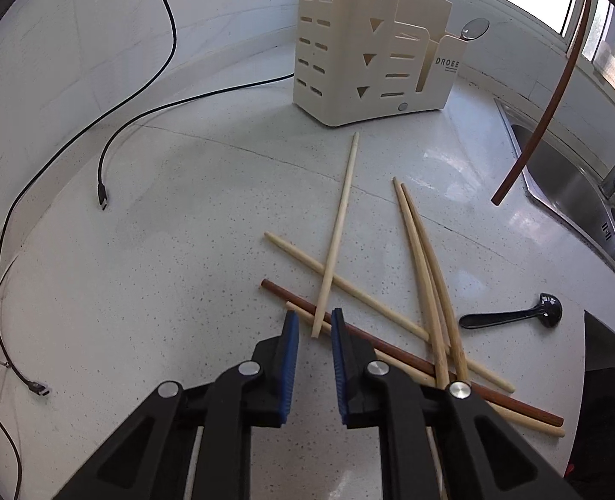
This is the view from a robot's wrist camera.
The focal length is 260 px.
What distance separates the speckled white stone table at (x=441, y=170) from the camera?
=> The depth is 22 centimeters.
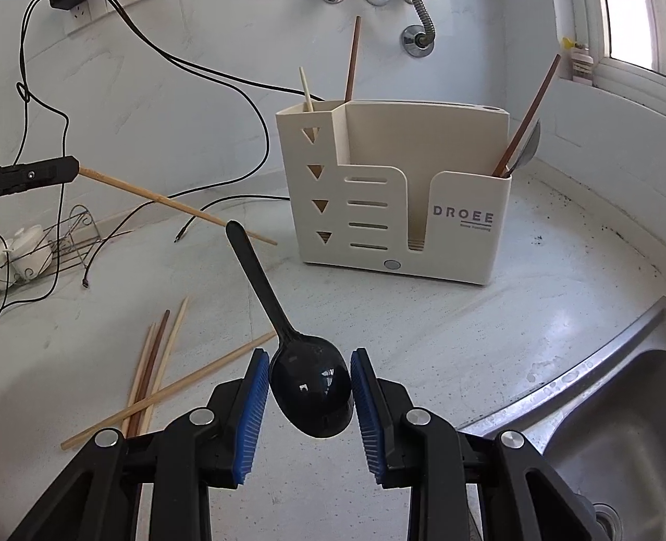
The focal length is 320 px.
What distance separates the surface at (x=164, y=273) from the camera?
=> The depth is 38 centimeters.
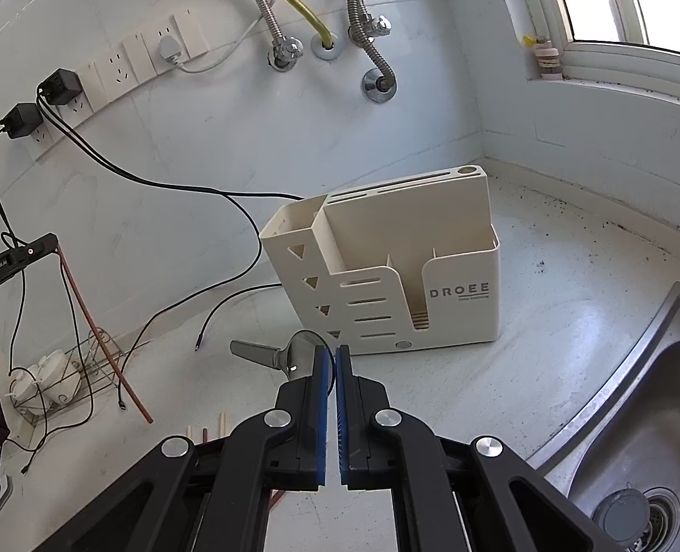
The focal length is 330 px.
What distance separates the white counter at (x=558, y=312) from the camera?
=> The depth is 31 centimeters.
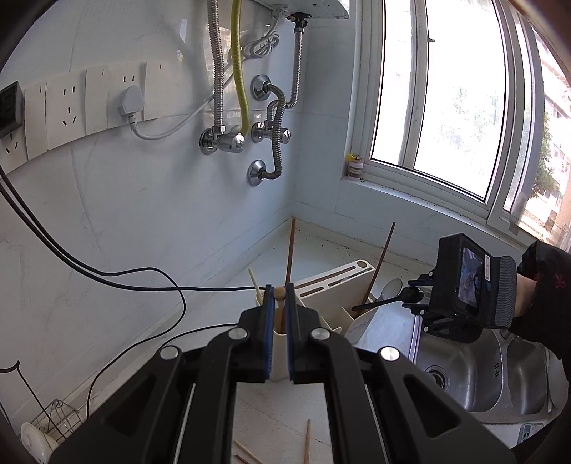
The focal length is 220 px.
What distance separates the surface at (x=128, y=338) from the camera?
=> The depth is 31 centimeters.
